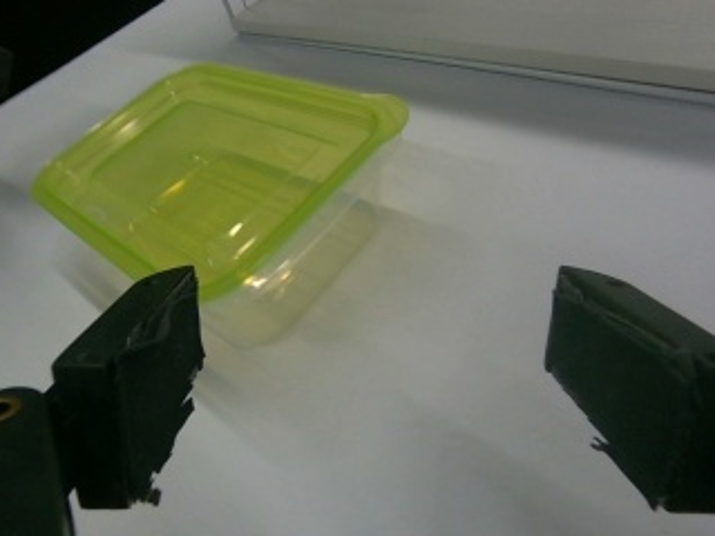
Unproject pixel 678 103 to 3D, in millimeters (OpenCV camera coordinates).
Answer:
(141, -72, 220)

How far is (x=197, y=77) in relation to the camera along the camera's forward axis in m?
0.246

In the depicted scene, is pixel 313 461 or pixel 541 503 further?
pixel 313 461

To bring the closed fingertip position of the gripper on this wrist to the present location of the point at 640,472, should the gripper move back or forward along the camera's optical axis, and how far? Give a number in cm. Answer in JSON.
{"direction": "back", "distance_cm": 3.8}

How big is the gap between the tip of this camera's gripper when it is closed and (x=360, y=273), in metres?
0.091

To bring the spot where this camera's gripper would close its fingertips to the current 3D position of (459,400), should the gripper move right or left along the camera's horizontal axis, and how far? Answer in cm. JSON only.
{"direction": "right", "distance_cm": 3.0}

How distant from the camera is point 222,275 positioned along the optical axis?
0.495 feet

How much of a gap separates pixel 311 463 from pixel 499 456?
59mm

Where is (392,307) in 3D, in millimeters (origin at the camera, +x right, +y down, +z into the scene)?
(13, 15, 189)

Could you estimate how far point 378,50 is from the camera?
309 mm

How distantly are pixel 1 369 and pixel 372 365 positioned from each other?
0.577 feet

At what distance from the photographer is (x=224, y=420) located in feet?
0.574

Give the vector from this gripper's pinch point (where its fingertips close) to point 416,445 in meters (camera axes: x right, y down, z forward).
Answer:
(0.016, 0.050, 0.042)

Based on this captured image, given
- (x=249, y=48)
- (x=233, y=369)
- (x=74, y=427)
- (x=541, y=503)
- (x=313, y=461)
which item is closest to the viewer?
(x=74, y=427)

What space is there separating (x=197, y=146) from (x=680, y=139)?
0.218 m

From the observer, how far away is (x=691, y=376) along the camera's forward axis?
0.213 ft

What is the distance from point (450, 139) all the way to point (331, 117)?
7.1cm

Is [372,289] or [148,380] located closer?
[148,380]

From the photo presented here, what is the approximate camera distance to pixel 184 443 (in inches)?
6.82

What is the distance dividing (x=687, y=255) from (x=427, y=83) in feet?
0.533

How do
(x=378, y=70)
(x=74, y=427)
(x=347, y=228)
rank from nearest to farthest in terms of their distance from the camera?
(x=74, y=427) < (x=347, y=228) < (x=378, y=70)

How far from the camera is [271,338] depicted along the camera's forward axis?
193 mm

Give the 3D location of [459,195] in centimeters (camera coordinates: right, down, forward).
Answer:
(4.5, -3.2, 21.8)

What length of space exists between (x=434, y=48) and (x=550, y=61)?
68 millimetres

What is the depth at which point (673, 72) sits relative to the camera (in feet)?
0.702

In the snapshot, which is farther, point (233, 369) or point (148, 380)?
point (233, 369)

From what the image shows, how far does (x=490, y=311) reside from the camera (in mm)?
178
